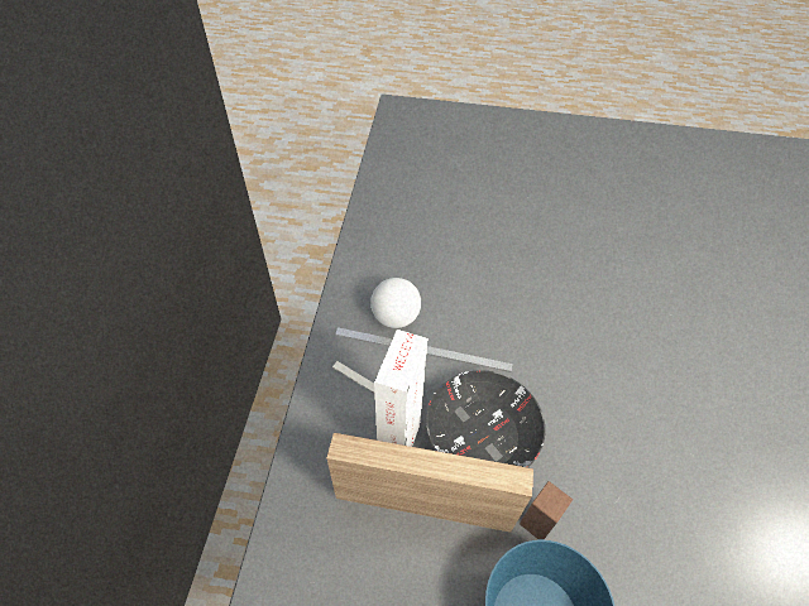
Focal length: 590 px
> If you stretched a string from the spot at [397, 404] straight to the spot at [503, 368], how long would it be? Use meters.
0.248 m
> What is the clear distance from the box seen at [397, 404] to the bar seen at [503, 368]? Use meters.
0.096 m
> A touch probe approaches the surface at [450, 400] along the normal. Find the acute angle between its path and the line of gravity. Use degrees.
49 degrees
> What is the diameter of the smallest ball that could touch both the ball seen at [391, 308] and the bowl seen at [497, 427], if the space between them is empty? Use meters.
0.100 m
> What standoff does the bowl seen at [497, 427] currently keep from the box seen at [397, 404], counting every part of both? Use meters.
0.007 m
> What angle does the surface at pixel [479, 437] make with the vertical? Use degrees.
90 degrees
